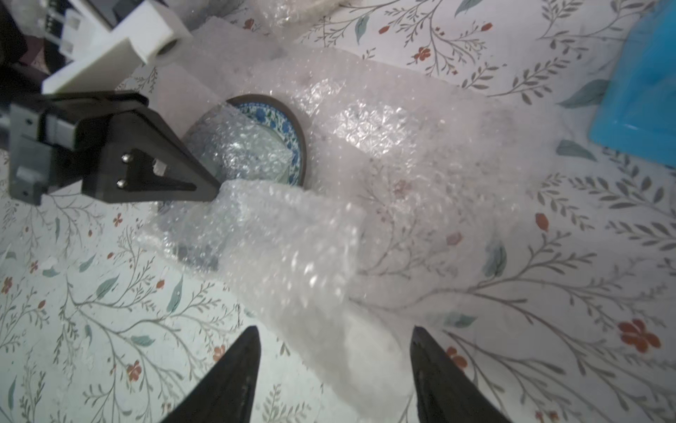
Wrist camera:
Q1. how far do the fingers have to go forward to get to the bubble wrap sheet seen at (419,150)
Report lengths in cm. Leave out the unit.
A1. 11.7

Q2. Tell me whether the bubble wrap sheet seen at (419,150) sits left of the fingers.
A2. No

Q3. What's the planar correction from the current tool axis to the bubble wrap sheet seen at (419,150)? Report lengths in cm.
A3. 6.2 right / 4.4 up

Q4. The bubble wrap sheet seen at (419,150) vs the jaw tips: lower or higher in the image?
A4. Higher

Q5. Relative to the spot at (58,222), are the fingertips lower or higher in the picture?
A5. Lower

